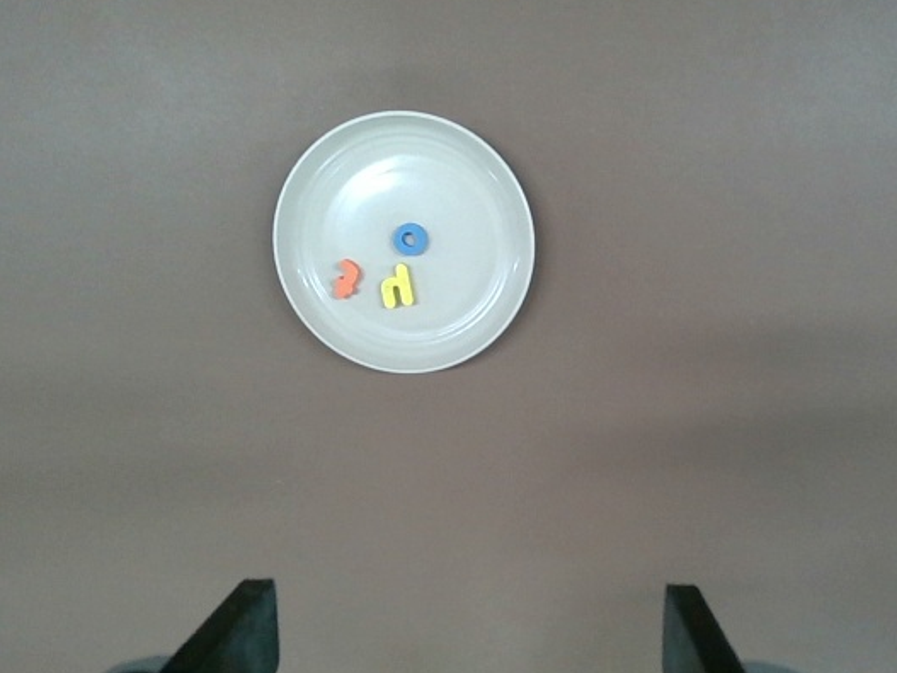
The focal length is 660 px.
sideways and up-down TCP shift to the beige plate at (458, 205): Left 34 millimeters; up 138 millimeters.
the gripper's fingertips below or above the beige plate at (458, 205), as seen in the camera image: Below.
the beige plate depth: 516 millimeters.
